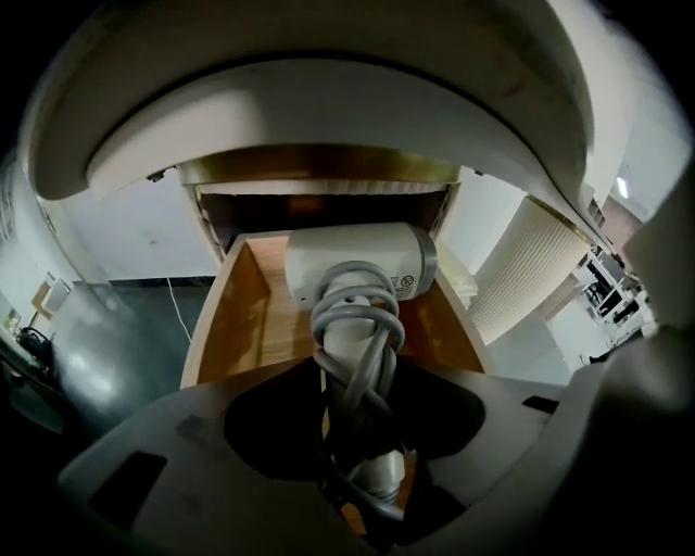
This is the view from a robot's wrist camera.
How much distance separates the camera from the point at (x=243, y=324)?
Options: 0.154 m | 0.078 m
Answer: 0.154 m
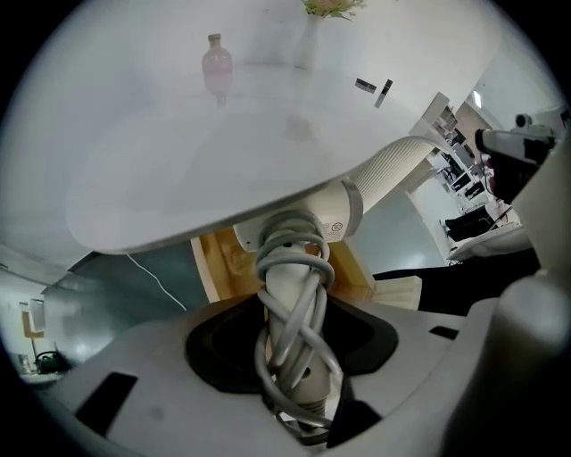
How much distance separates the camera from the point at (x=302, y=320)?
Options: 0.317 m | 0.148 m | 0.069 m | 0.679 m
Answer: 0.069 m
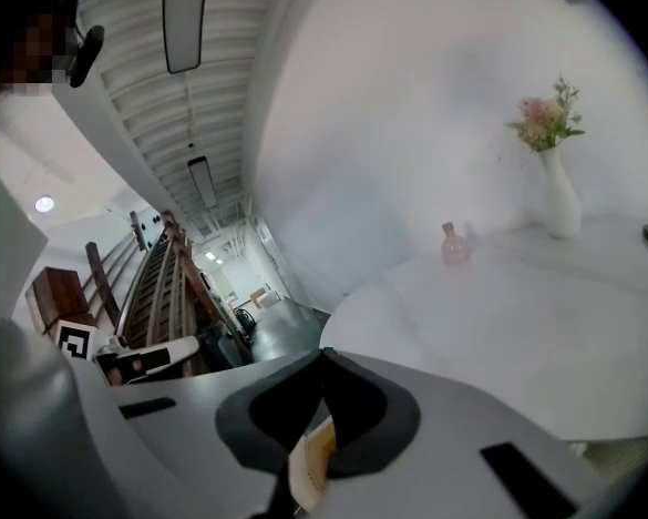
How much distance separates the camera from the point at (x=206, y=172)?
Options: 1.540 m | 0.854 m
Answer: 1.540 m
